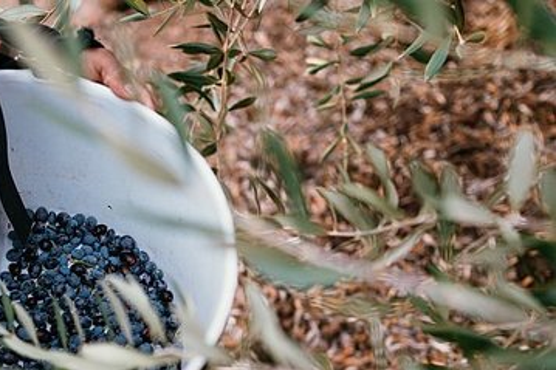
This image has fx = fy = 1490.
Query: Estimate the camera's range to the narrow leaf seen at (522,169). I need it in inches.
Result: 37.0in, roughly.
